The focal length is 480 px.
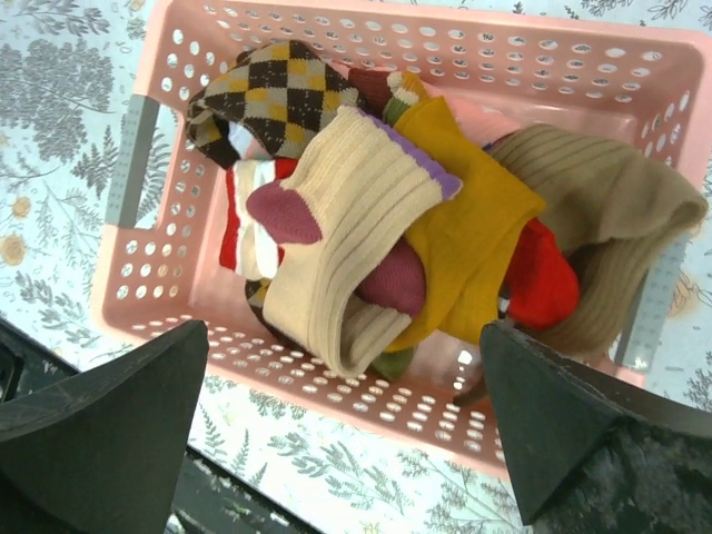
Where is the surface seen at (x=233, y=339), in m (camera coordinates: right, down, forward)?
(-0.081, 0.048, 0.314)

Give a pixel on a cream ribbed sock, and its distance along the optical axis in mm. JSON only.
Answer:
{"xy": [358, 199], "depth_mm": 238}

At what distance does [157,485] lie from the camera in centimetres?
10.9

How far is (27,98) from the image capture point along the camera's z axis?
0.42 m

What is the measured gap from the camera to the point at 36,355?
0.41 metres

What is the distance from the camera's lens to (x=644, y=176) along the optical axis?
8.00 inches

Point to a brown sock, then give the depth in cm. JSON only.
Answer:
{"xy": [593, 211], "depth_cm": 23.4}

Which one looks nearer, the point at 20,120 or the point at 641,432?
the point at 641,432

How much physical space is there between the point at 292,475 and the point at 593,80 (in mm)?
313

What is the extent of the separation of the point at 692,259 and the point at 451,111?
0.530 feet

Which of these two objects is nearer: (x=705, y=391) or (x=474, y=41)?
(x=474, y=41)

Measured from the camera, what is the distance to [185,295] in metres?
0.36

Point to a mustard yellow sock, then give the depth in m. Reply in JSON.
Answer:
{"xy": [476, 223], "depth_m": 0.234}

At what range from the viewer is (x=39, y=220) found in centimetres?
41.3

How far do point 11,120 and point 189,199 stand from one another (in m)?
0.23

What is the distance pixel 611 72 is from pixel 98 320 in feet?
1.03

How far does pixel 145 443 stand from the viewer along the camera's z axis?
0.10 m

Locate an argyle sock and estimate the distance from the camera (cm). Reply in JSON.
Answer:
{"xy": [277, 95], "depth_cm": 27.4}

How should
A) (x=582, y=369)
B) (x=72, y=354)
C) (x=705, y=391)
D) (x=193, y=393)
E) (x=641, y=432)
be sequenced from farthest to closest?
1. (x=72, y=354)
2. (x=705, y=391)
3. (x=193, y=393)
4. (x=582, y=369)
5. (x=641, y=432)

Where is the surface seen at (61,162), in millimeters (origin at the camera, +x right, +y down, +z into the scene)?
(-254, -89, 407)

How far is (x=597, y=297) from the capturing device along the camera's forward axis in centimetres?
23.2
